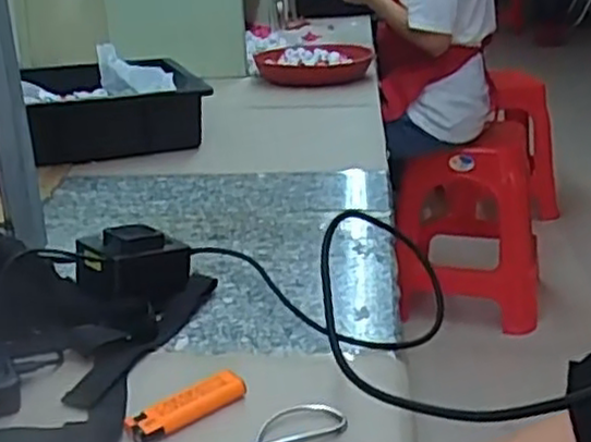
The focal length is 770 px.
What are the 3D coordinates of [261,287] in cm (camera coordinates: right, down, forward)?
(-3.1, 6.0, 69.7)

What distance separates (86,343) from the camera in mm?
589

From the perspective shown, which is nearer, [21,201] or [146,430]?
[146,430]

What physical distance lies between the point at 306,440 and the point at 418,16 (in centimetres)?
150.5

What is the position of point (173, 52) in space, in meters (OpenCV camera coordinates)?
(-0.320, -0.444, 2.027)

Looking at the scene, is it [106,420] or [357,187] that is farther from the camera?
[357,187]

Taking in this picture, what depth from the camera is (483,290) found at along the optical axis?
2134 mm

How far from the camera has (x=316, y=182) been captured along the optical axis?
991 millimetres

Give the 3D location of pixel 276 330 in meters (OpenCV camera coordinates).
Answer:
(-0.015, 0.088, 0.622)

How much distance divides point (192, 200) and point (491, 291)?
137.3cm

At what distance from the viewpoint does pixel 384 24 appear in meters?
2.02

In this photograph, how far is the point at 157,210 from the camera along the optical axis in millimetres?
926

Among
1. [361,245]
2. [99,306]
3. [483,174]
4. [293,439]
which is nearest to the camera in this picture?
[293,439]

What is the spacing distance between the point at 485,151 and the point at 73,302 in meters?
1.61

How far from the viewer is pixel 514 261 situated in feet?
6.95

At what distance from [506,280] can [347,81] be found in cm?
87.4

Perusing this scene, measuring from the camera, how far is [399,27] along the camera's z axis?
205.1 cm

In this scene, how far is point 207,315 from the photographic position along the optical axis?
65.0 centimetres

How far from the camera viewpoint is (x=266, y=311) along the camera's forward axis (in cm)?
65.7

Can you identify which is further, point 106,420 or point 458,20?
point 458,20

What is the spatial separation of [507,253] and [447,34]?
0.64 meters

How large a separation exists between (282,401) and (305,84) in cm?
110.6

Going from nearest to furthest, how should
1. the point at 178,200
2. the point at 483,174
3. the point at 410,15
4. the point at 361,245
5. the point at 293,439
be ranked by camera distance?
the point at 293,439 → the point at 361,245 → the point at 178,200 → the point at 410,15 → the point at 483,174
